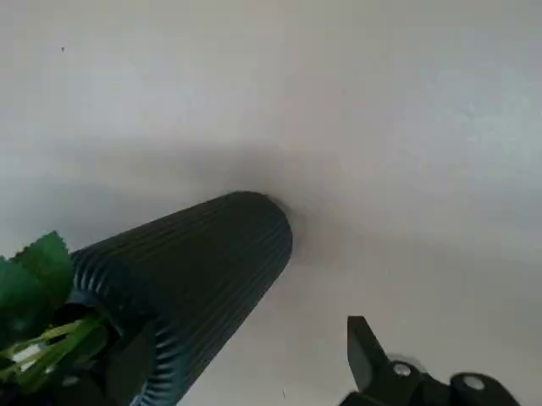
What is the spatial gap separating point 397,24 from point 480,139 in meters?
0.12

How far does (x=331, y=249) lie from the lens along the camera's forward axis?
12.54 inches

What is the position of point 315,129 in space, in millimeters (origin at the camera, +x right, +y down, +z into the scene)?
(40, -69, 302)

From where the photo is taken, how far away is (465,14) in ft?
0.85

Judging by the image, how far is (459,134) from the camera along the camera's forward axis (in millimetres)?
274

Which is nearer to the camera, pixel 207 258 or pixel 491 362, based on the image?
pixel 207 258

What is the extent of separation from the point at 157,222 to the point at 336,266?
0.601 feet

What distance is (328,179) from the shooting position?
12.09 inches

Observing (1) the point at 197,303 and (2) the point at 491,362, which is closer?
(1) the point at 197,303

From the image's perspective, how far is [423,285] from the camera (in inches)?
11.94

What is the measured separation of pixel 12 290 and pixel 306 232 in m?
0.24

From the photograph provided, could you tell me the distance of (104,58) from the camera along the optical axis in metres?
0.34

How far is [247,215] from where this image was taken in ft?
0.87

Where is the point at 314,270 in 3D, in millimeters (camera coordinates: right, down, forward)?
(42, 65, 326)

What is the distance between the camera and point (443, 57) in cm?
26.7

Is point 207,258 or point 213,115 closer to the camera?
point 207,258

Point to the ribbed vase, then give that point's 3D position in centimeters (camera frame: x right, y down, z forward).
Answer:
(196,271), at (-4.1, 3.6, 17.5)

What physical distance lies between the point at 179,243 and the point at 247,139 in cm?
16.1
